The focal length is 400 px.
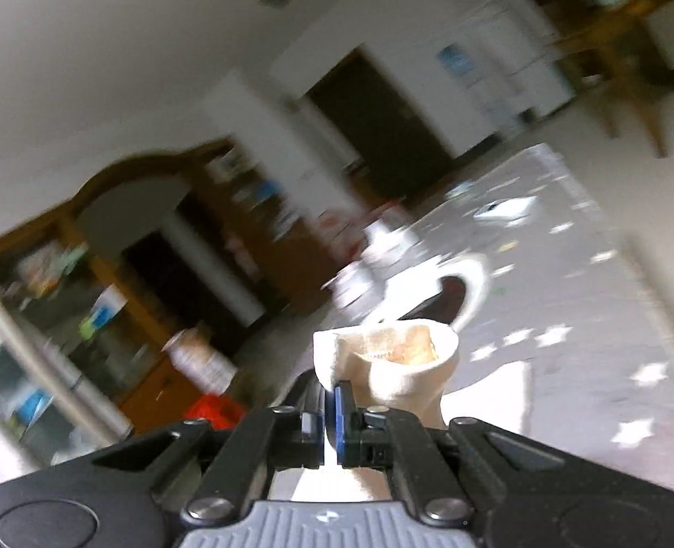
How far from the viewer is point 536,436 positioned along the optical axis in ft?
0.901

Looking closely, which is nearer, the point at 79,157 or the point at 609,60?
the point at 609,60

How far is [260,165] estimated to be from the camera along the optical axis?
460.4 centimetres

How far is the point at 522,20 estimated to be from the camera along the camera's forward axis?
361.4cm

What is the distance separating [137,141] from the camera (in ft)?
10.826

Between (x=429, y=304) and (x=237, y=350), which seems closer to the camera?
(x=429, y=304)

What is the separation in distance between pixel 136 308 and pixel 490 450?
9.319 feet

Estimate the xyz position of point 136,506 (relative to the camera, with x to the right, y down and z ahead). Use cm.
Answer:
(-3.2, 3.7, 5.0)

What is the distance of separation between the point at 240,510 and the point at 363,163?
16.905 ft

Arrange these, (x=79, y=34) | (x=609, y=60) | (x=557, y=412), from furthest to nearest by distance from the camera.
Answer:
(x=79, y=34) → (x=609, y=60) → (x=557, y=412)

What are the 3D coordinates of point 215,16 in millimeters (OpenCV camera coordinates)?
(-1034, -2256, 2875)

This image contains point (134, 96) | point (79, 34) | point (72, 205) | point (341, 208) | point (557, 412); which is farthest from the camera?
point (341, 208)

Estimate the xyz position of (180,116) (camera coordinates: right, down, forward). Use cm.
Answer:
(-170.1, -174.0, 394.6)

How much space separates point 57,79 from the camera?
204.3cm

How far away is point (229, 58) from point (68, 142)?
199.1 cm

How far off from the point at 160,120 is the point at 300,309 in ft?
8.313

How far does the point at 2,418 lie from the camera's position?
4.199ft

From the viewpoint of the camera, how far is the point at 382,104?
4.725 meters

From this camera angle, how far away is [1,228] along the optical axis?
1.932m

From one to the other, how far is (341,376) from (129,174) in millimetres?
3725

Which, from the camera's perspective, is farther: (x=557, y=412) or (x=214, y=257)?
(x=214, y=257)

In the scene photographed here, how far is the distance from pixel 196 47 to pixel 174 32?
47.6 centimetres

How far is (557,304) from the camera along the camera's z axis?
1.274ft
